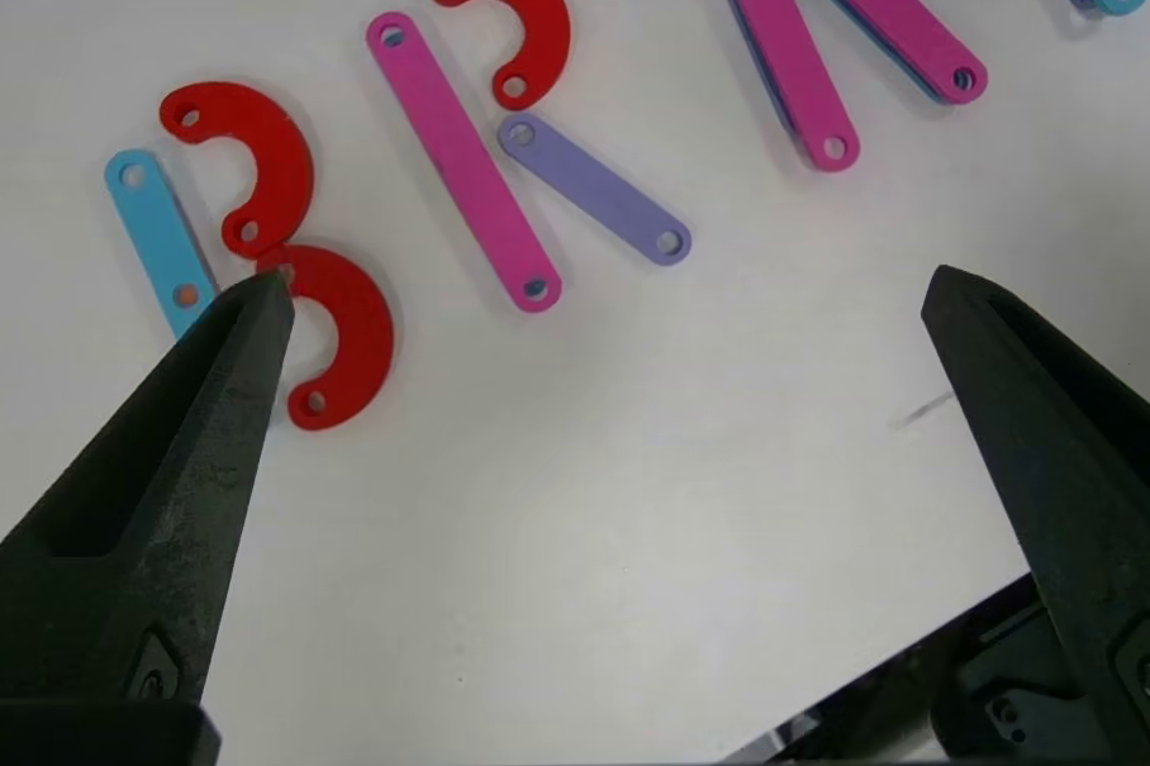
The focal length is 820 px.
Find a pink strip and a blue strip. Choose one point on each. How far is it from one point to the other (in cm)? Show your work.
Pink strip: pixel (400, 51), depth ≈ 31.5 cm
Blue strip: pixel (136, 180), depth ≈ 31.3 cm
Difference in the image plane ≈ 11.3 cm
Depth difference = 31.5 − 31.3 = 0.2 cm
Total distance = √(difference in the image plane² + depth difference²) = √(11.3² + 0.2²) = 11.3 cm
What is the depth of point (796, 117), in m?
0.316
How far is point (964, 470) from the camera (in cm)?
31.6
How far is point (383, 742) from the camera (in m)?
0.301
